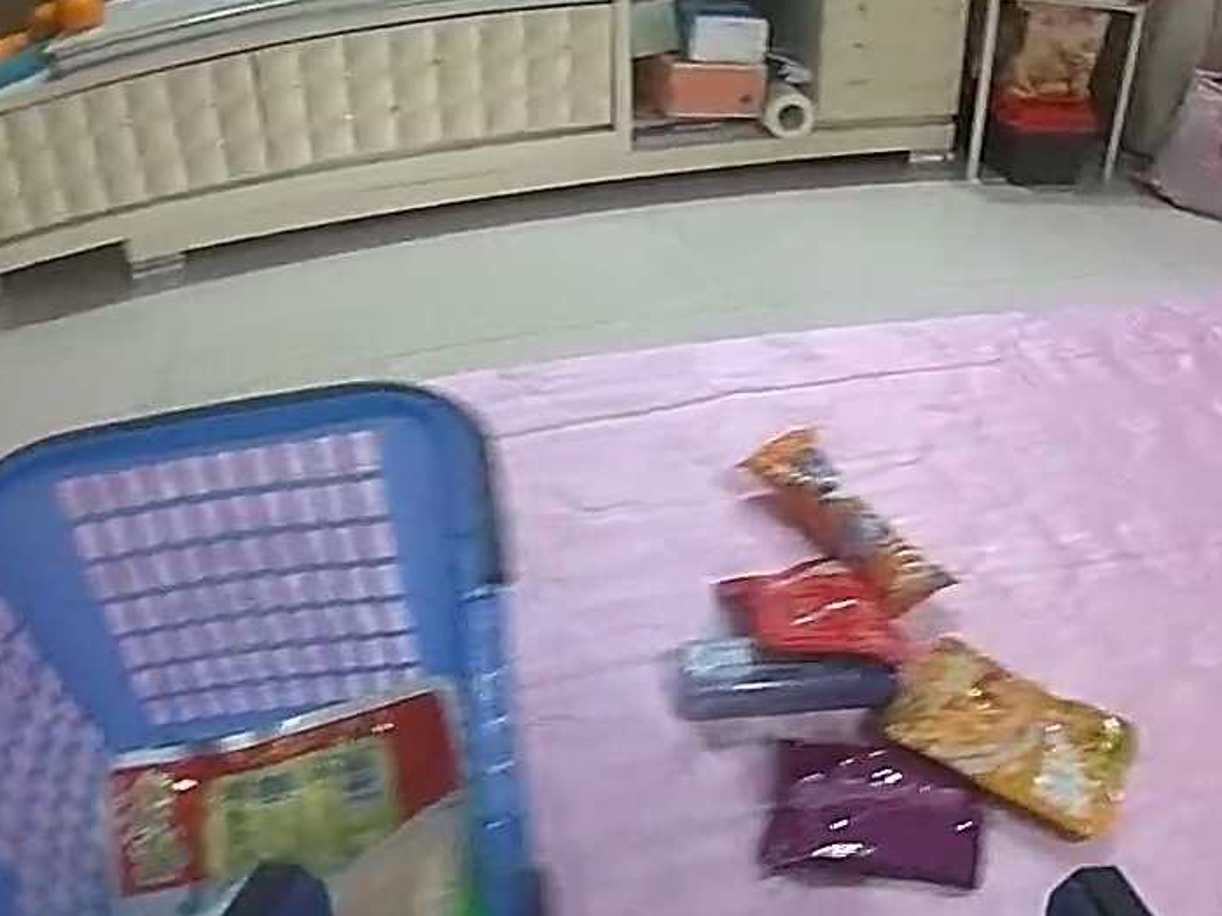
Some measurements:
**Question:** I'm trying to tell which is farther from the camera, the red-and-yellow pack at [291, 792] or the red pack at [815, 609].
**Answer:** The red pack is more distant.

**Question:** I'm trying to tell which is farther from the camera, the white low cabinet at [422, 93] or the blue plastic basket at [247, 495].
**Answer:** The white low cabinet is more distant.

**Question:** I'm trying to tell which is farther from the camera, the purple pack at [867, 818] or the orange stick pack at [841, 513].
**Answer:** The orange stick pack is more distant.

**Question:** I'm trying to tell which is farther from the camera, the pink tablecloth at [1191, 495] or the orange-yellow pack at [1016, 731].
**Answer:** The pink tablecloth is more distant.

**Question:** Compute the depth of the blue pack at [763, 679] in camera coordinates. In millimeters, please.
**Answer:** Approximately 373 mm.

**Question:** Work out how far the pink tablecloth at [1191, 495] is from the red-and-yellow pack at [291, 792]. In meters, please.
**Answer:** I get 0.41 m.

